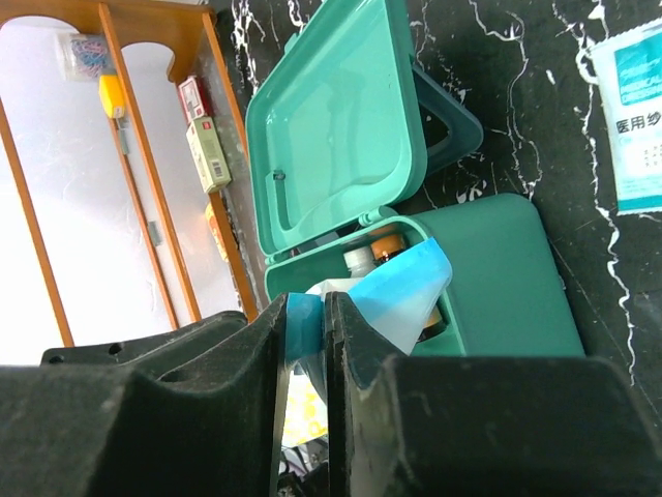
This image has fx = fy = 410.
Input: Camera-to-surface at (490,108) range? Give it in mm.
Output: about 298 mm
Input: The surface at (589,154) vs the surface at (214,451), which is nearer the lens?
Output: the surface at (214,451)
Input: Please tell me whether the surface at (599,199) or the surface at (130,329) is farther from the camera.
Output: the surface at (130,329)
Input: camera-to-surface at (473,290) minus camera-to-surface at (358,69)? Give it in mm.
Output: about -64 mm
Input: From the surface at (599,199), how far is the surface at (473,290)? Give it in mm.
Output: about 111 mm
